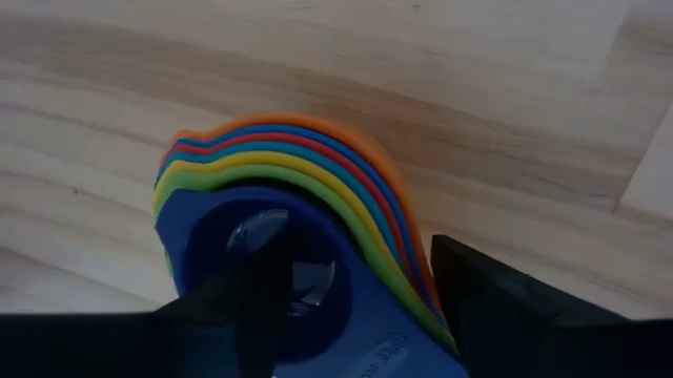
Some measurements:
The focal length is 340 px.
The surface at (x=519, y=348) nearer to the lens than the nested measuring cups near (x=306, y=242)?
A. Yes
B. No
A.
